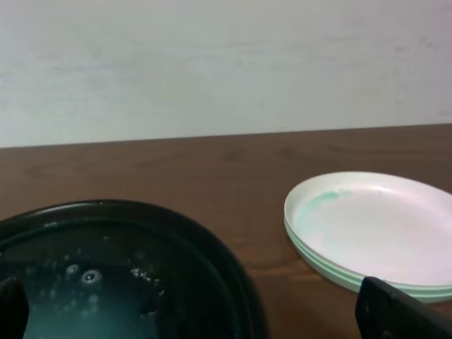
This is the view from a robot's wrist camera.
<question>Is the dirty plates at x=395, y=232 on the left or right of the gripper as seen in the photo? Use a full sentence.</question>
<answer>With respect to the fingers, the dirty plates at x=395, y=232 are located on the right.</answer>
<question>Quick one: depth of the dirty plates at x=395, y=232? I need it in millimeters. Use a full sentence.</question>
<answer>From where the picture was taken, the dirty plates at x=395, y=232 are about 340mm away.</answer>
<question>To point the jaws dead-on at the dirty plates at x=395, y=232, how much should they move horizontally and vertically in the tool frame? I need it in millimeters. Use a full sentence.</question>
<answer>The alignment correction needed for the dirty plates at x=395, y=232 in the gripper frame is 213mm right and 115mm down.</answer>
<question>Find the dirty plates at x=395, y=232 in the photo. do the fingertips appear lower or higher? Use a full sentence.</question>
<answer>The fingertips are lower in the photo.</answer>
